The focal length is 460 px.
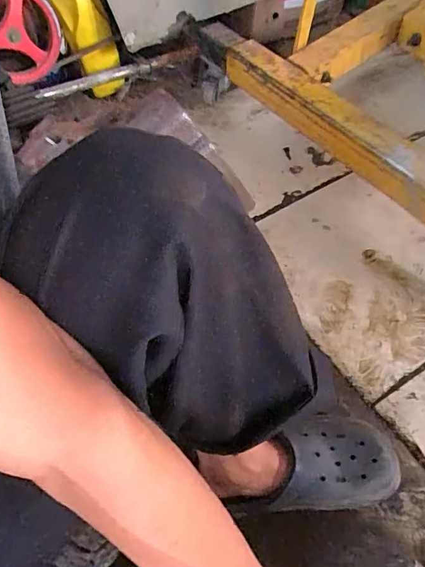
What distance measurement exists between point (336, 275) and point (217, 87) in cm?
57.8

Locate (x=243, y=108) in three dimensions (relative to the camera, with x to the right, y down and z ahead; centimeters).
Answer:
(7.5, -42.0, 107.7)

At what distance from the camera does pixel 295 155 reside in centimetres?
105.6

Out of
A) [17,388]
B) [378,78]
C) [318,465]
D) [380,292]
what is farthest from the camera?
[378,78]

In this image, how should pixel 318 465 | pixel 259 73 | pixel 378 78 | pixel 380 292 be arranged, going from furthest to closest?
pixel 378 78
pixel 259 73
pixel 380 292
pixel 318 465

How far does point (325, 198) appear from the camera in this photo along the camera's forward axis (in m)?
0.93

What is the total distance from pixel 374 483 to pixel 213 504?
33.3 cm

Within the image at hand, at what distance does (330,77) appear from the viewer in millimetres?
976

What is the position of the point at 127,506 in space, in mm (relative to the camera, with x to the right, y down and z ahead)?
(-47, 124, 258)

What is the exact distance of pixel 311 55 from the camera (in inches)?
37.61

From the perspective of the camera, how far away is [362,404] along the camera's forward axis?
0.71m

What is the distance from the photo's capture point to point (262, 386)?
403 millimetres

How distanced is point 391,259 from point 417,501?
16.40 inches

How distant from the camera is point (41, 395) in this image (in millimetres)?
233

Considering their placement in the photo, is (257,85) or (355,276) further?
(257,85)

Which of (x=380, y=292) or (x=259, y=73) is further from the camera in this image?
(x=259, y=73)

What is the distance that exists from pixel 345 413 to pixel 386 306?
237 millimetres

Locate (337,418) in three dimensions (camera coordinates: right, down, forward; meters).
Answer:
(0.170, 0.183, 0.630)

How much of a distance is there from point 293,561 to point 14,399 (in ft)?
1.65

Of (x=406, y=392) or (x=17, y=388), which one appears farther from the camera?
(x=406, y=392)

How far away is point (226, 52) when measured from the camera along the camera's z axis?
1004 mm

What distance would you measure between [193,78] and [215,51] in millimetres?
87

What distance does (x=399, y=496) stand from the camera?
0.61 meters
